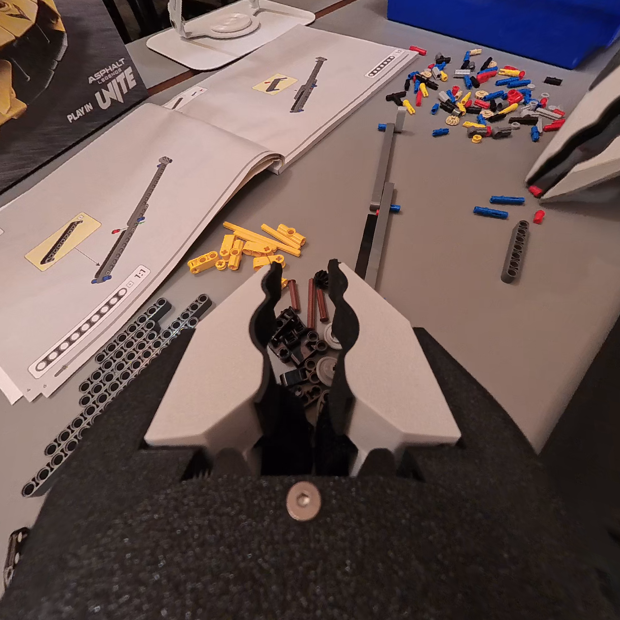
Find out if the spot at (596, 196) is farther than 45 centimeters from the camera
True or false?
False
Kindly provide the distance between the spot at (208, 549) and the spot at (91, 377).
17.3 centimeters
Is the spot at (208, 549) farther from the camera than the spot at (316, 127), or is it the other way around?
The spot at (316, 127)
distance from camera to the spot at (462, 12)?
34.8 centimeters
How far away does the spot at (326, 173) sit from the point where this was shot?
26.0 centimeters
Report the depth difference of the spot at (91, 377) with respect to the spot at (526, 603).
13.3 centimeters
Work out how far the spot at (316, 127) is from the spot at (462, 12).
26.8 centimeters
